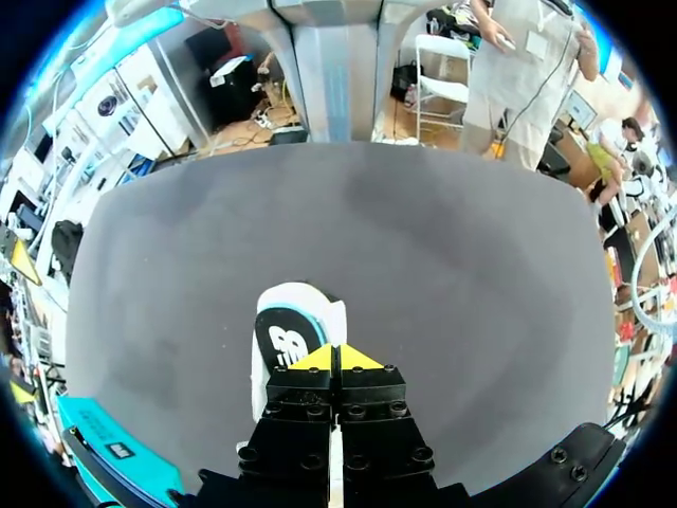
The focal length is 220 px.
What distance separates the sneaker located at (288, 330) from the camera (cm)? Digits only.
17.1
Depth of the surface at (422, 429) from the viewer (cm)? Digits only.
21.2
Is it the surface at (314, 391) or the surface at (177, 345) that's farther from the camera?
surface at (177, 345)
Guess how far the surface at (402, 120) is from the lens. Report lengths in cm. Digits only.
147.6
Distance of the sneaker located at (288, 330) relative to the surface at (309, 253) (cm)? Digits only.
15.3
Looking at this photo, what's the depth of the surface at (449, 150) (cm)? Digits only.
37.4
